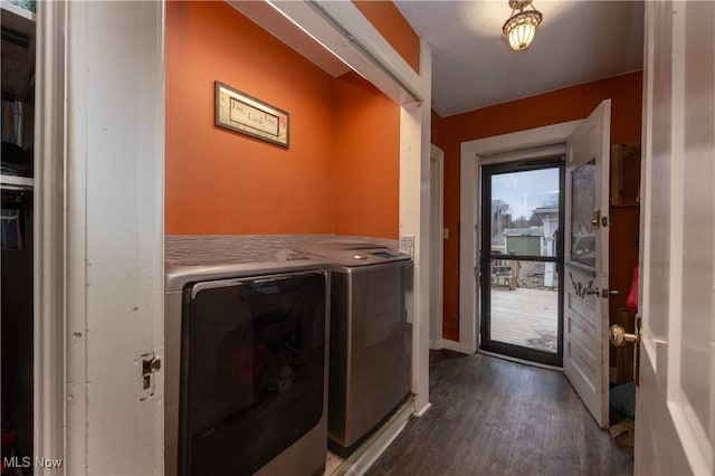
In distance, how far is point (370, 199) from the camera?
2.22 m

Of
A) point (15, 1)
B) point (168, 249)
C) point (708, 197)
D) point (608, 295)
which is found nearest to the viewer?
point (708, 197)

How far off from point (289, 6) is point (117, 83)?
2.70 feet

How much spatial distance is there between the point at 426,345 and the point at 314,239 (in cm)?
114

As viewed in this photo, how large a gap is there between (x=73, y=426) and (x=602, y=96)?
351cm

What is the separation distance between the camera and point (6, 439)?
626 millimetres

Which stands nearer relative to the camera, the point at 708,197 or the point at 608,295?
the point at 708,197

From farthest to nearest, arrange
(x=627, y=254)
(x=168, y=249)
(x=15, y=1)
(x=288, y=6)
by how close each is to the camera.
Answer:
(x=627, y=254) → (x=168, y=249) → (x=288, y=6) → (x=15, y=1)

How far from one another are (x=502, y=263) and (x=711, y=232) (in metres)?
3.08

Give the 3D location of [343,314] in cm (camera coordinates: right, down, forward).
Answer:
(-7, 38, 143)

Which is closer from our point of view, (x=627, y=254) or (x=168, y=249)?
(x=168, y=249)

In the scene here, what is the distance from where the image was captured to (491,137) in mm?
2902

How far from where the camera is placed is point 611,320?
7.75ft

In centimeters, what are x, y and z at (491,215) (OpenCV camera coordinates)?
(146, -25, 315)

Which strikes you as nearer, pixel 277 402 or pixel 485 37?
pixel 277 402

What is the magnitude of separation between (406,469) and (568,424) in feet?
3.81

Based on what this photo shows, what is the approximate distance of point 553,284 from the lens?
2873mm

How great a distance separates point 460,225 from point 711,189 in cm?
285

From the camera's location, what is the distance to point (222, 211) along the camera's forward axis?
1.64 m

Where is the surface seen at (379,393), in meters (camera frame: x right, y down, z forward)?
(0.12, 0.88, 1.62)

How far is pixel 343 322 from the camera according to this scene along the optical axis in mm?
1432

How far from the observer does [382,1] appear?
1577mm

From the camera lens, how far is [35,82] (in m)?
0.53
